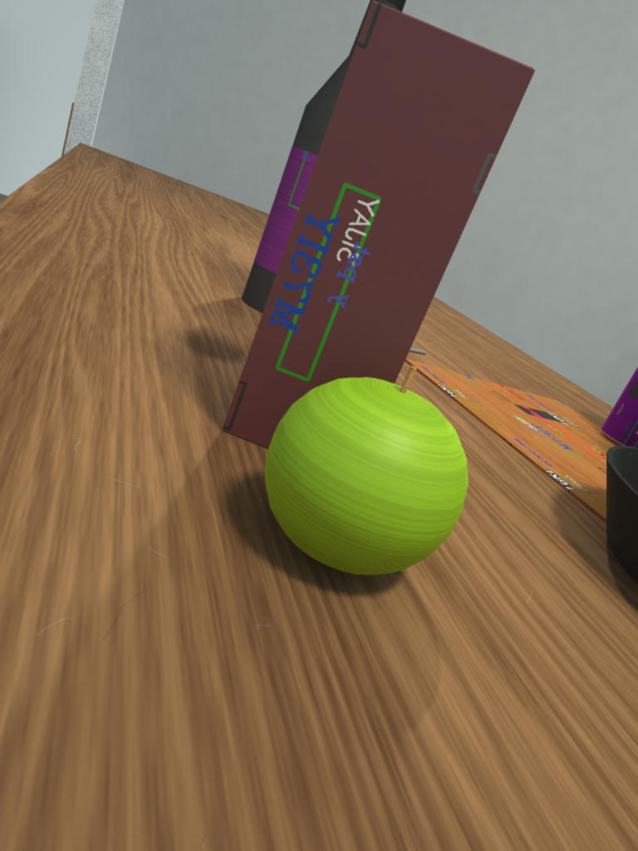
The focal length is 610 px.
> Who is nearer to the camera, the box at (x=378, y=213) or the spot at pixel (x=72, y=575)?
the spot at pixel (x=72, y=575)
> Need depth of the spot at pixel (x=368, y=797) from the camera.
5.9 in
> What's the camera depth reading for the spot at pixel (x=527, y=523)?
13.8 in
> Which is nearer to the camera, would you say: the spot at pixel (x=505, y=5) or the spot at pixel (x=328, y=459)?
the spot at pixel (x=328, y=459)
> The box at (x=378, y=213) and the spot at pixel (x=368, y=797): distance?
8.7 in
